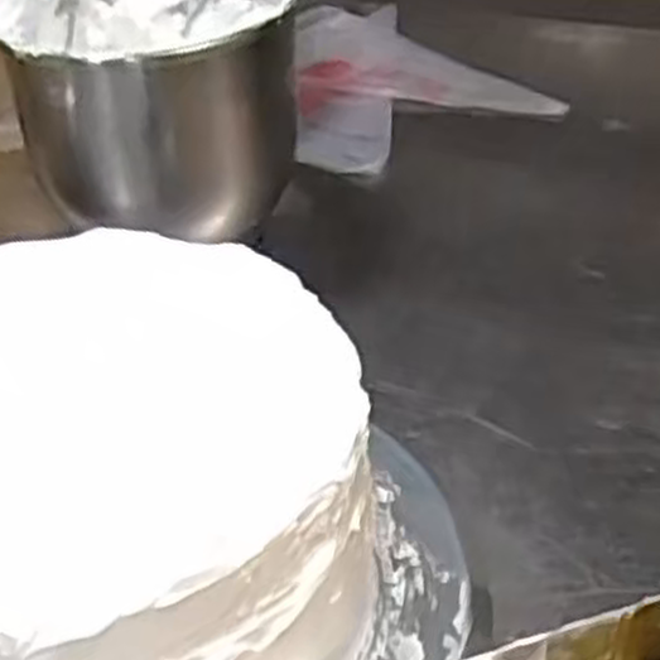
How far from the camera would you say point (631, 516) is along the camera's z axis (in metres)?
0.621

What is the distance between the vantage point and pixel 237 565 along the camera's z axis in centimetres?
29.5

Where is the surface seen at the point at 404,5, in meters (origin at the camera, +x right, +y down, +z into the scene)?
(0.127, -0.554, 1.910)

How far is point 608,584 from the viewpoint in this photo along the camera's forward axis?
0.586 meters

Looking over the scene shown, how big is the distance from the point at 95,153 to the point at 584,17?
4.282ft

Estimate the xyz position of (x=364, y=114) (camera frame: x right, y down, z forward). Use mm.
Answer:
(32, -205, 1048)

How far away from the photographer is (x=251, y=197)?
0.789 metres

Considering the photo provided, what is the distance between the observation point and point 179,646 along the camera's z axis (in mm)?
300

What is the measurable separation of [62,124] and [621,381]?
0.438m

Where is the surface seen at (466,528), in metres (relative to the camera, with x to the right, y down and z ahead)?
(0.085, 0.125, 0.620)

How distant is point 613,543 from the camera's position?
60.8cm

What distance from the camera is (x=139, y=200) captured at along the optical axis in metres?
0.763

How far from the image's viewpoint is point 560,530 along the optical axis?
2.020 ft

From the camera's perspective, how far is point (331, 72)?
1.119 meters
